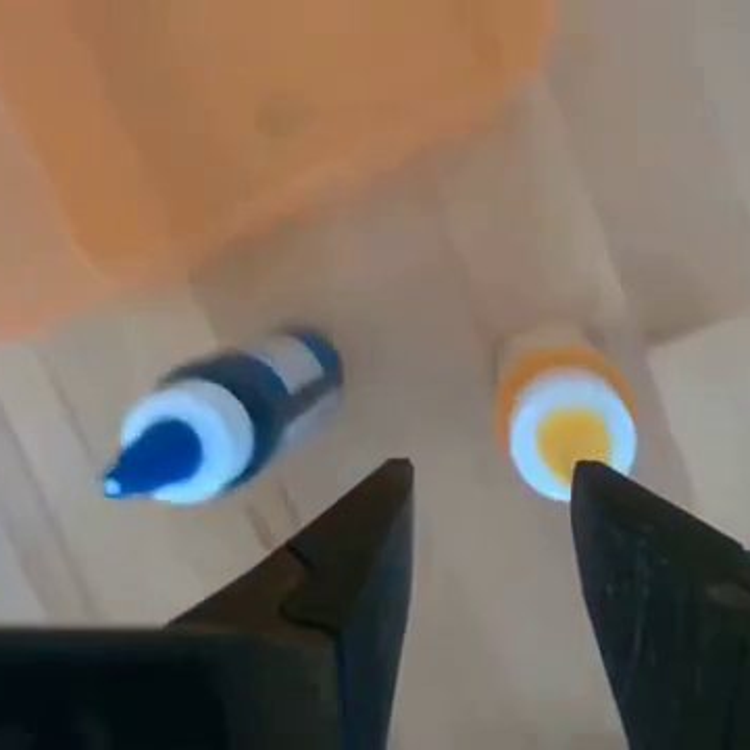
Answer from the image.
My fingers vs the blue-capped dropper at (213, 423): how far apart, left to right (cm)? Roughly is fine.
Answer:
left by 6 centimeters
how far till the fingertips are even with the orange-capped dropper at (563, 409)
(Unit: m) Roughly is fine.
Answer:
around 0.04 meters
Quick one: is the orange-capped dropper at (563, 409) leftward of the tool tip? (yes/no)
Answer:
no
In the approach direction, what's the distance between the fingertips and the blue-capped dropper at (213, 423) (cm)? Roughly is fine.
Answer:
around 4 centimeters
